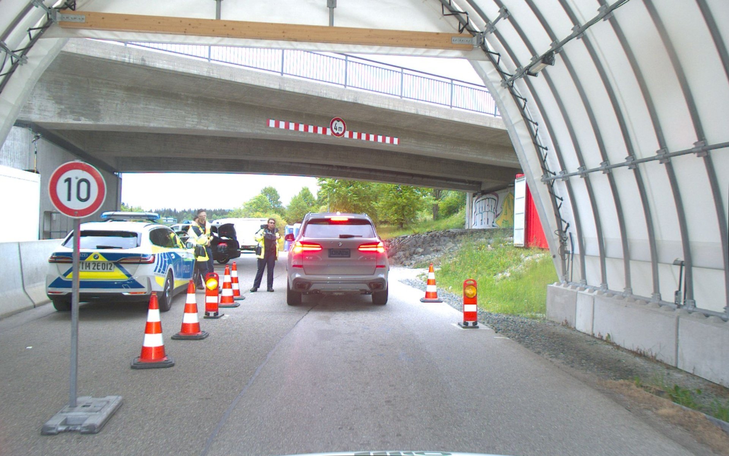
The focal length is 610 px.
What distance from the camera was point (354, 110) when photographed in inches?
917

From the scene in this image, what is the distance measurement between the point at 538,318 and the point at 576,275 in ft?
3.52

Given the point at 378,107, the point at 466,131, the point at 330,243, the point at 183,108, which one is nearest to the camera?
the point at 330,243

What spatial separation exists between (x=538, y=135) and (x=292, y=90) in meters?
11.6

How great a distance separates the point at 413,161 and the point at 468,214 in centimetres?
1275

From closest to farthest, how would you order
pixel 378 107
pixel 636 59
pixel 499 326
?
pixel 636 59 → pixel 499 326 → pixel 378 107

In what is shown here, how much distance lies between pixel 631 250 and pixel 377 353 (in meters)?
4.09

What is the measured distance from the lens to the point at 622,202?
28.9 feet

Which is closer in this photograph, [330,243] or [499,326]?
[499,326]

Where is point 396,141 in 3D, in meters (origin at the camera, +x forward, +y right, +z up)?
(25.56, 1.07, 3.28)

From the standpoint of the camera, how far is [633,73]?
298 inches

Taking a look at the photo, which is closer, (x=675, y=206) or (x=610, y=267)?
(x=675, y=206)

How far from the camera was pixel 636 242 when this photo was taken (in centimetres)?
873

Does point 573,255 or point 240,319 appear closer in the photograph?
point 240,319

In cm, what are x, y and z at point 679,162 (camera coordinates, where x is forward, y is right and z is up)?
(735, 370, 70)

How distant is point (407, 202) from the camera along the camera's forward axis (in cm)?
4915

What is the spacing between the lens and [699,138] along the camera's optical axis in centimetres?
690

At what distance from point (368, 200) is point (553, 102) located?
42.6 m

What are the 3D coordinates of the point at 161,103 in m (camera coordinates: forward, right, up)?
(20.33, -6.93, 3.81)

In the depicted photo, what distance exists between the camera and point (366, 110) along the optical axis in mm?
23239

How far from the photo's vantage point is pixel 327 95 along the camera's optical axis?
70.3 ft

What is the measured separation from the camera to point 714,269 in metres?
7.26

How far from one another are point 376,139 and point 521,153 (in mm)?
14350
